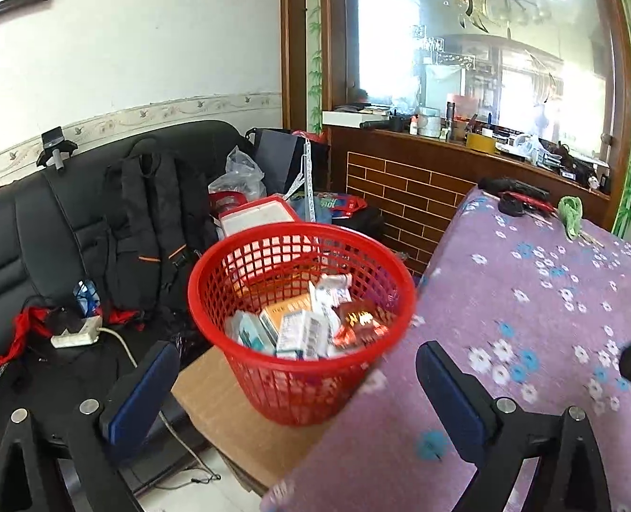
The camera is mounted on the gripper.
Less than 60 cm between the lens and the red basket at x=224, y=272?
yes
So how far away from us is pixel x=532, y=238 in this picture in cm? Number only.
44.1
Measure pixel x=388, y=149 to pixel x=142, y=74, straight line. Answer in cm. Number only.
107.9
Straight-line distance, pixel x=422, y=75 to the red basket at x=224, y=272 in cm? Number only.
117.7
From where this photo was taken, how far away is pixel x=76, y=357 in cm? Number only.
52.9
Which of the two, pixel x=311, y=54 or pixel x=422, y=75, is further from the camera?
pixel x=311, y=54
